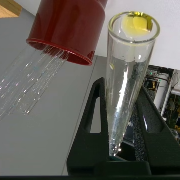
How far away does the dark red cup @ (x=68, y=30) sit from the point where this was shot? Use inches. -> Depth: 6.6in.
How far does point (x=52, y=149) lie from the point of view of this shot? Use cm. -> Point (x=52, y=149) sits about 53.1cm away.
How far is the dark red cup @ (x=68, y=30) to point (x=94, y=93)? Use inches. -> 3.4in or so.
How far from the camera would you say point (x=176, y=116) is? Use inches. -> It's roughly 111.6in from the lens.
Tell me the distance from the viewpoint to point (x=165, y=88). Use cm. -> About 237.9cm.
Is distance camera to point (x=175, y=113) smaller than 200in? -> Yes.
